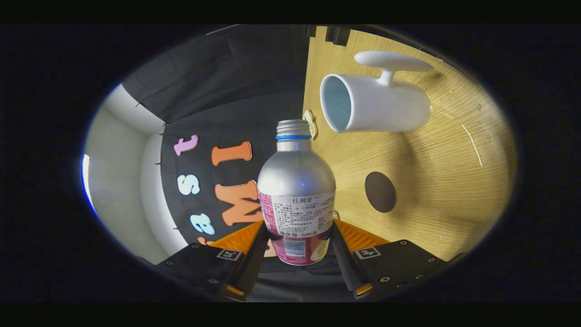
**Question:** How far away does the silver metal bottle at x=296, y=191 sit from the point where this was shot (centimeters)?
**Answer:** roughly 9.9 centimeters

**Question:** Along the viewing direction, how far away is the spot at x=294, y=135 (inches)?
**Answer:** roughly 4.2 inches

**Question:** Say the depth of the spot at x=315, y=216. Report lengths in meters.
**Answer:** roughly 0.106 meters

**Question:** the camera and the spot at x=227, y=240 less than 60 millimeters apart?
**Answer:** no

